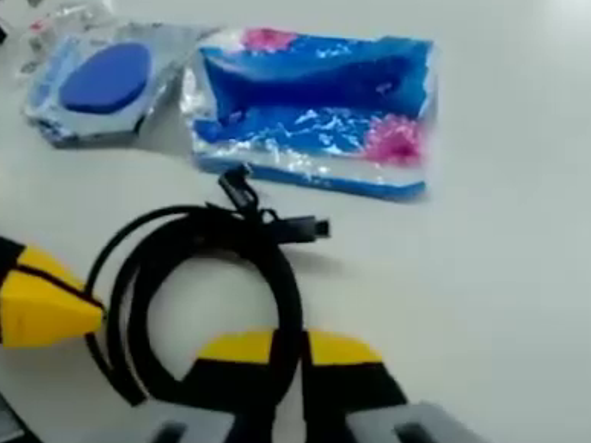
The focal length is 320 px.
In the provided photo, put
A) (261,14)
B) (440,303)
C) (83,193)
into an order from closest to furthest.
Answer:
(440,303) < (83,193) < (261,14)

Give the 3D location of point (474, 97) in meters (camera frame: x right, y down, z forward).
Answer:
(0.112, -0.074, 0.165)

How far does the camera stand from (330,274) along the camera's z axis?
143mm

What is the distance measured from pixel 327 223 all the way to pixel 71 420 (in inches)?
7.40

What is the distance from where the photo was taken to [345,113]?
0.531 ft

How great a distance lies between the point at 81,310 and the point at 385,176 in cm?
15.1

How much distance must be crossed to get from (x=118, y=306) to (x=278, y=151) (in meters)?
0.115

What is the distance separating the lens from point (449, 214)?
0.143m

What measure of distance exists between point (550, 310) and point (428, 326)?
68mm

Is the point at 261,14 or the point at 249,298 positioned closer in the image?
the point at 249,298

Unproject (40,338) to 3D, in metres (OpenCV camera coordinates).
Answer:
(-0.104, 0.052, 0.094)

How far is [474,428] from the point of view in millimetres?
105

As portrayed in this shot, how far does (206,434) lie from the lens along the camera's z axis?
0.058 meters

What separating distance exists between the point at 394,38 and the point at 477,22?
14.0 centimetres

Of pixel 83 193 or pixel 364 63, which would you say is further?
pixel 83 193

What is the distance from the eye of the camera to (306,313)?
0.138 metres

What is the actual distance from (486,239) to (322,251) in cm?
8.1

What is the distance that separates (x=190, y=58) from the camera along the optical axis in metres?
0.165

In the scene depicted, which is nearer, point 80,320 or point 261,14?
point 80,320

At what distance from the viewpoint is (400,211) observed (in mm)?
148

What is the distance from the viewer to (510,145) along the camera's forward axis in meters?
0.150

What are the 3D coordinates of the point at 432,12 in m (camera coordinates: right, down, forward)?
(0.113, -0.164, 0.200)

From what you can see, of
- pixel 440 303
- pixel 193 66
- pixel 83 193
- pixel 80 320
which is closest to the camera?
pixel 80 320
